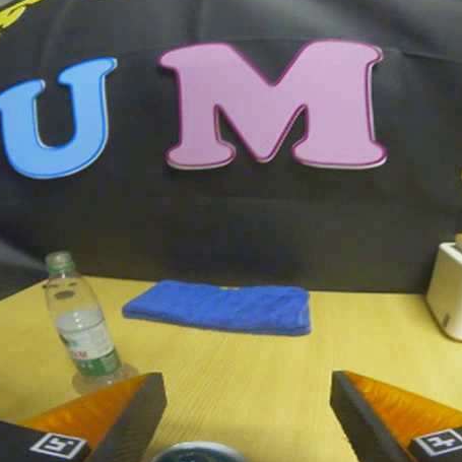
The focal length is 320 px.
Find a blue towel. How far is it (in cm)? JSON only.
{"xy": [200, 306], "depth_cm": 60.1}
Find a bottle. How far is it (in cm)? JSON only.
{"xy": [69, 295], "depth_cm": 31.7}
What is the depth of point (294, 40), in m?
0.443
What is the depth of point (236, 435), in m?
0.319
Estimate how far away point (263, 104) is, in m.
0.507
